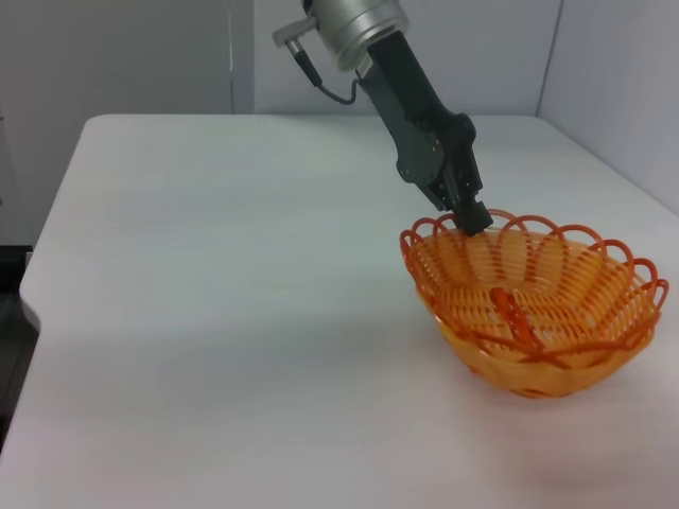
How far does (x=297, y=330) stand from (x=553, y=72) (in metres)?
0.603

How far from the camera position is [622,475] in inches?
13.49

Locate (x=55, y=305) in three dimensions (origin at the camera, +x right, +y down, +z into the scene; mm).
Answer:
(-200, 34, 445)

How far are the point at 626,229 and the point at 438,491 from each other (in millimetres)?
376

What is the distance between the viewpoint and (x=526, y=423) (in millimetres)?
372

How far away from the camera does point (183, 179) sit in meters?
0.641

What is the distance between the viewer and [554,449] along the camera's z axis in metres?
0.356

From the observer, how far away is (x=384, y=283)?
495 mm

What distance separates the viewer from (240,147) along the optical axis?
726mm

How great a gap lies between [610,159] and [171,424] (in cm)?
59.5

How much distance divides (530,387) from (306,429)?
0.420 feet

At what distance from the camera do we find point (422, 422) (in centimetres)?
36.8

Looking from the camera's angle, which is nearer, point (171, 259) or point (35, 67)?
point (171, 259)

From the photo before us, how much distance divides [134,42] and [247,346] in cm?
71.4

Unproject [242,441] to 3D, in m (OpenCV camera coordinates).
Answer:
(-0.056, 0.100, 0.348)

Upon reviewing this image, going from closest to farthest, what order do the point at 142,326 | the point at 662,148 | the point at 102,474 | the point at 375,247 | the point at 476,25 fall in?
1. the point at 102,474
2. the point at 142,326
3. the point at 375,247
4. the point at 662,148
5. the point at 476,25

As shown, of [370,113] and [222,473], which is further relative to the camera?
[370,113]

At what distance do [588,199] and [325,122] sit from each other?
0.339 meters

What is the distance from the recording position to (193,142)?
73.1 cm

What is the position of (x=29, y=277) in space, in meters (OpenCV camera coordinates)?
(-0.232, 0.016, 0.474)

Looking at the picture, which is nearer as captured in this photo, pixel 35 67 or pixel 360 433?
pixel 360 433

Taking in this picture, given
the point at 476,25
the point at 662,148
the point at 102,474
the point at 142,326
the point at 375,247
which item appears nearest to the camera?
the point at 102,474

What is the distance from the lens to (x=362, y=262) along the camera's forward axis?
52.1 centimetres
